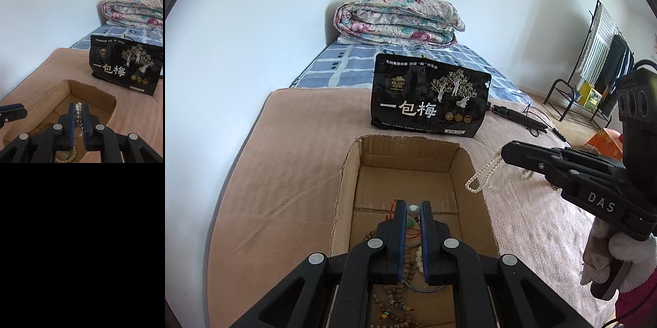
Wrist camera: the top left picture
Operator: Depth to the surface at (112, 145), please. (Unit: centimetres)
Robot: 6.0 centimetres.
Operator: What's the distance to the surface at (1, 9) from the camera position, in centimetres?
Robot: 27.8 centimetres.
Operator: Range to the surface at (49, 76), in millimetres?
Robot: 453 millimetres.
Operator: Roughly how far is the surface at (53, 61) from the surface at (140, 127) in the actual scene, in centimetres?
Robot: 47.9 centimetres.
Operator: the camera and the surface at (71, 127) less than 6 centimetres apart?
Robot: No.
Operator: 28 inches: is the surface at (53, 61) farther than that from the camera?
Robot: No.
